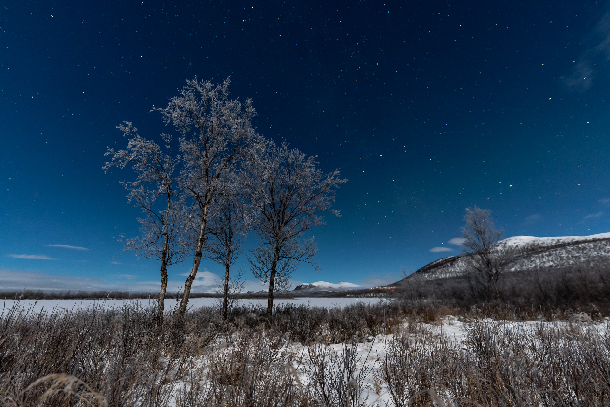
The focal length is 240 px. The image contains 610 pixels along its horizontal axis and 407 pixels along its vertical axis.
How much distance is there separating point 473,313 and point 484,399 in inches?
446

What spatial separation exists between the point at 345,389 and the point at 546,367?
2606 mm

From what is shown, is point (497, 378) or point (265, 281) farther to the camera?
point (265, 281)

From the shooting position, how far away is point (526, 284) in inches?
824

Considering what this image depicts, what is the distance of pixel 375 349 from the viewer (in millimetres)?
6066

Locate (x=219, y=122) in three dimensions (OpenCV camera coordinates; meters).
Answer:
(-3.44, -3.23, 9.46)

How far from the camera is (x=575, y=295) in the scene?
15758 millimetres

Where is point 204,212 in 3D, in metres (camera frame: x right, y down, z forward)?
(-3.76, 0.33, 8.83)

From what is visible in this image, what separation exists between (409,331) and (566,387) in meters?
2.77

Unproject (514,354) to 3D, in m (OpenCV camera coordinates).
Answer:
(1.96, 1.41, 2.21)

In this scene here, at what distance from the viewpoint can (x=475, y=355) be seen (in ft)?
13.2

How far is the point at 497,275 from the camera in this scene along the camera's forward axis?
61.0 feet

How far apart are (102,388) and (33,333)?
2.64m

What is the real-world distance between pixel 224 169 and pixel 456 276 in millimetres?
49596

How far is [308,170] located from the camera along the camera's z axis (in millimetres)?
11680

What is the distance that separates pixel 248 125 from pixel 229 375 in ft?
28.7

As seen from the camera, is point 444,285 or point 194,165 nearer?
point 194,165

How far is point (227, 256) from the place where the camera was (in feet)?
37.4

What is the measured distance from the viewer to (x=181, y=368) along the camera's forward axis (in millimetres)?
3510

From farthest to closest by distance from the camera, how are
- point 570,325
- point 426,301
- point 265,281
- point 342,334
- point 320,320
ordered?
point 426,301 → point 265,281 → point 320,320 → point 342,334 → point 570,325

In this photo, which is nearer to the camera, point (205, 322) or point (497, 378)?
point (497, 378)

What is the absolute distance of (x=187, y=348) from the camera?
356 centimetres

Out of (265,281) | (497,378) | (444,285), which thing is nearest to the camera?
(497,378)
